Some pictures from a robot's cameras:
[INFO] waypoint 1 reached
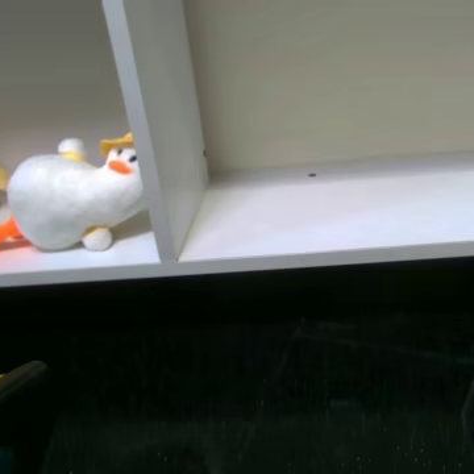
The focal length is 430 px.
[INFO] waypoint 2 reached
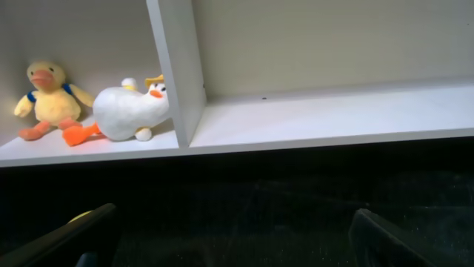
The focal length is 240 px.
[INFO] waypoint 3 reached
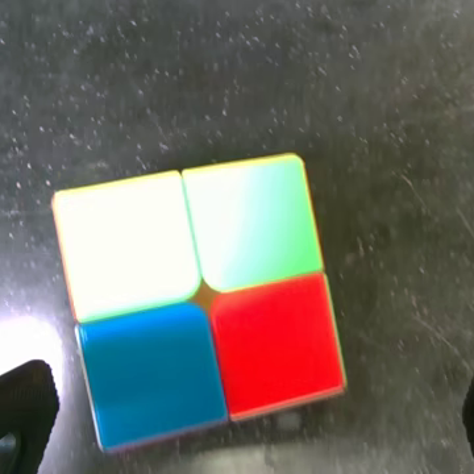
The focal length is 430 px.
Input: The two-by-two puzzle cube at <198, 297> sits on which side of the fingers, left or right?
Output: Left.
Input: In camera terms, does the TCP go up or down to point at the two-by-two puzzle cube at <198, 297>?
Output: Up.
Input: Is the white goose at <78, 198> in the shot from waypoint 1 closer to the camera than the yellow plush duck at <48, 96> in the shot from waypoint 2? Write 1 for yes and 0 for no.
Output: 1
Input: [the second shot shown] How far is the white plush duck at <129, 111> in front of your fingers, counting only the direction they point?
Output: 8.8 inches.
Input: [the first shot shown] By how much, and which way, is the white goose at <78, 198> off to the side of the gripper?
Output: Left 5.6 inches.
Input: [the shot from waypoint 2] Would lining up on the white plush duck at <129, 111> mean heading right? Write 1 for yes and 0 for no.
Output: 0
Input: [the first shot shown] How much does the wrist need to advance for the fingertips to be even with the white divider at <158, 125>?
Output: 8.8 inches.
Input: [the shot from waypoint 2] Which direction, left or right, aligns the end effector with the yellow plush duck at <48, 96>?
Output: Left.
